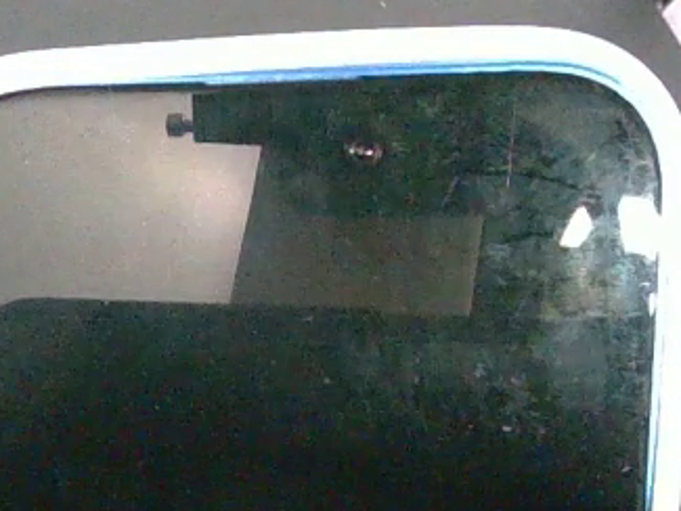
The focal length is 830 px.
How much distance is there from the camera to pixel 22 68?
0.078 m

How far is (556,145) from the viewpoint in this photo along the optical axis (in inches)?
3.08

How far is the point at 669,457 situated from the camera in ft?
0.265

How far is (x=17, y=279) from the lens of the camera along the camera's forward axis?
0.079 meters

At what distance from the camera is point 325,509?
3.22 inches

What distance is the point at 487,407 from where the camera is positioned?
81mm

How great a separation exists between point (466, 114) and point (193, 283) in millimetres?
30

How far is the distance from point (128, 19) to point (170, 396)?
1.356 feet

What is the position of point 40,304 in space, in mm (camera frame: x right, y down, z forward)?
(-29, 5, 80)

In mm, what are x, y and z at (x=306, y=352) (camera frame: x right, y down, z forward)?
(-3, 10, 80)

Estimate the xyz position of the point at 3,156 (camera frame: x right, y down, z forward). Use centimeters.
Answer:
(-3.3, -1.0, 7.9)

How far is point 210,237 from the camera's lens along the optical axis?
79 millimetres

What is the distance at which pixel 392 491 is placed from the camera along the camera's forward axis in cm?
8.2

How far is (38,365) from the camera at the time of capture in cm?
8.0

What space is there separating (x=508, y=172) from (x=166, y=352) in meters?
0.037

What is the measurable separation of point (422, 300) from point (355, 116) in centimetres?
1.9

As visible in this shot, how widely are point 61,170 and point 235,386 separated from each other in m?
0.027
